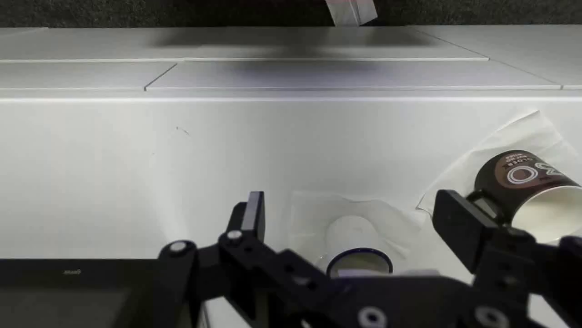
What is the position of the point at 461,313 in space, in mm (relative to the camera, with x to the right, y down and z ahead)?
(40, 34, 71)

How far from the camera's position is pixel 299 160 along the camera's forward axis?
438mm

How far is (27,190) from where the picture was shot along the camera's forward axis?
0.471m

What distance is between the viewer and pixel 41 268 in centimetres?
51.3

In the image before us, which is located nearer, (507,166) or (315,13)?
(507,166)

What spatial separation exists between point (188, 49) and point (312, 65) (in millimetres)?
311

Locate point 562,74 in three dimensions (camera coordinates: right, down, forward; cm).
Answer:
(39.9, -12.9, 45.1)

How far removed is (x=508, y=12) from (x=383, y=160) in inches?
38.38

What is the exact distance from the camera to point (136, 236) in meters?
0.514

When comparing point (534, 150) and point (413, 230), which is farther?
point (413, 230)

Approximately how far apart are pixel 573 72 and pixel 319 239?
0.454 metres

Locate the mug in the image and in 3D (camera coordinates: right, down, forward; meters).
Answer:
[509, 177], at (0.281, 0.017, 0.392)

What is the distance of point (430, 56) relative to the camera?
570 millimetres

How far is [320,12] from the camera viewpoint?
0.961 meters

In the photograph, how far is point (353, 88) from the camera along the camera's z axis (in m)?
0.413

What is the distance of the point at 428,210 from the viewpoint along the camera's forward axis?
47.6cm

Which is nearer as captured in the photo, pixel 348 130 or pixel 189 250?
pixel 189 250

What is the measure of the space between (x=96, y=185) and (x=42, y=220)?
0.419 feet
